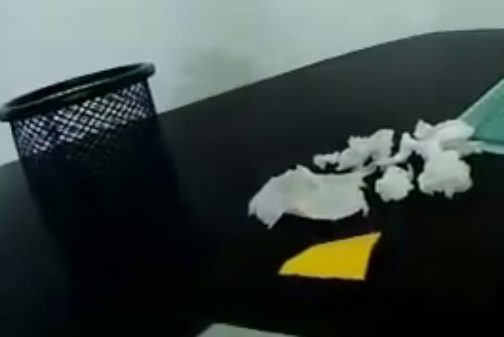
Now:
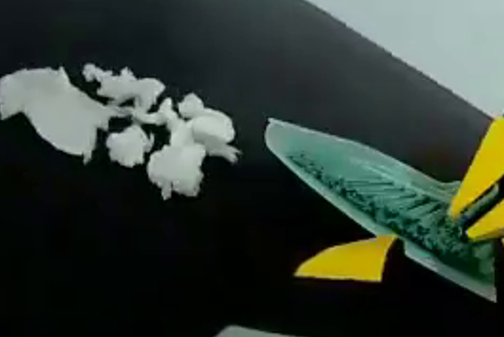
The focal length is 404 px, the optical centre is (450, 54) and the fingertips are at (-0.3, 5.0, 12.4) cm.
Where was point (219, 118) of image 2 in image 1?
[453, 124]
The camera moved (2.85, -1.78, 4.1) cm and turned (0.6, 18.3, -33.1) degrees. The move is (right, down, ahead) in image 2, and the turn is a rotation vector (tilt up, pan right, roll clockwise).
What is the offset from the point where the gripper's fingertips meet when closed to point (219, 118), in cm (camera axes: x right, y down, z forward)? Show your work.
Same point in image 1: (453, 124)
Lens distortion: too large to triangulate
Depth ≈ 19.1 cm
Right of the camera ≈ -12.5 cm
Down from the camera ≈ 3.5 cm
From the fingertips = (right, down, depth) − fingertips = (-12.5, 3.5, 19.1) − (-0.3, 5.0, 12.4) = (-12.2, -1.5, 6.7) cm
Between the fingers? no
